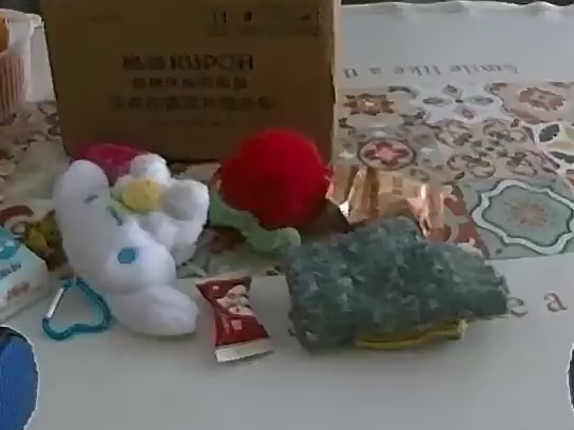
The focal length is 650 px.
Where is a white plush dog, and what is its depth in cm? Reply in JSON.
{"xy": [123, 255], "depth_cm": 36.4}
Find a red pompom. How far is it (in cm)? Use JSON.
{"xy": [276, 174], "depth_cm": 41.5}
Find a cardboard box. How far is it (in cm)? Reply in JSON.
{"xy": [176, 51], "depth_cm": 48.5}
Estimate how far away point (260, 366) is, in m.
0.34
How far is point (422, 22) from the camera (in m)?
0.86
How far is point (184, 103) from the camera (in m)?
0.51
